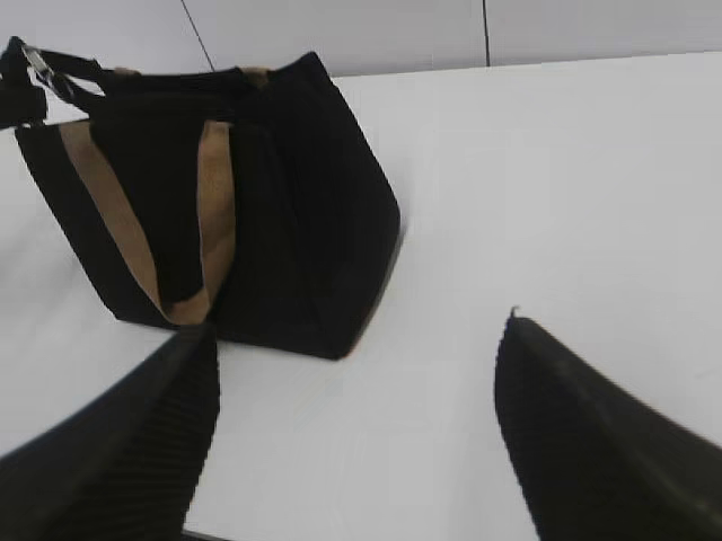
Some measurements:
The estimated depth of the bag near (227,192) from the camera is 14 in.
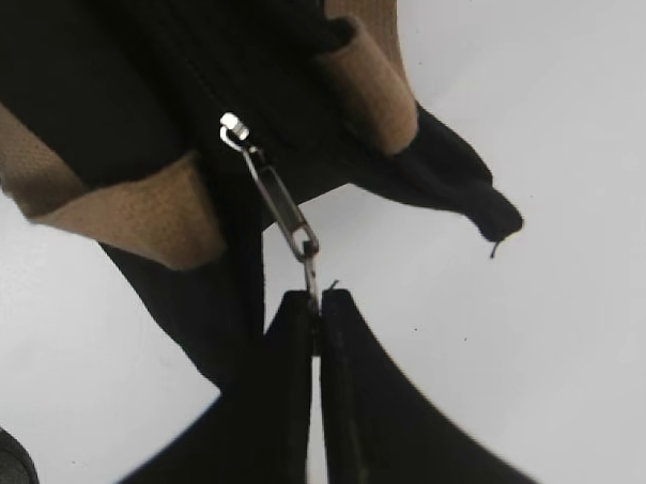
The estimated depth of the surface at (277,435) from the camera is 3 in.
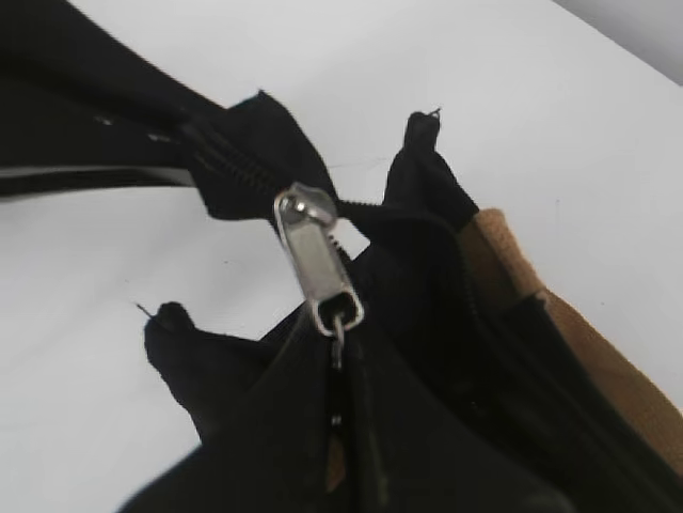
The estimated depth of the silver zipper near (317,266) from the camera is 4 in.
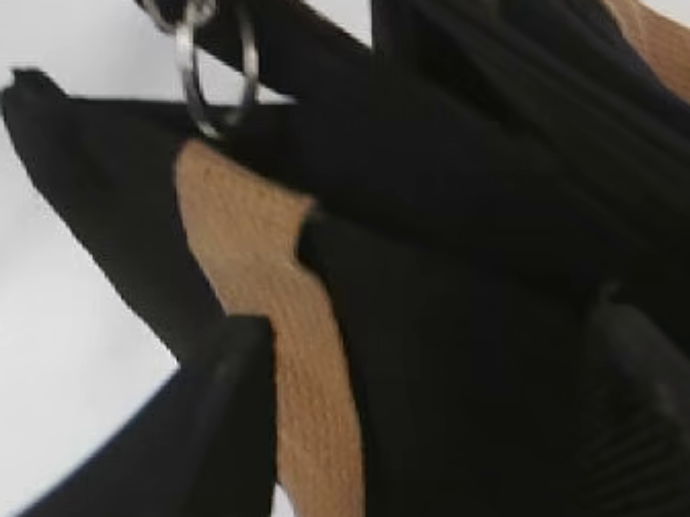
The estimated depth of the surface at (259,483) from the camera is 4 in.
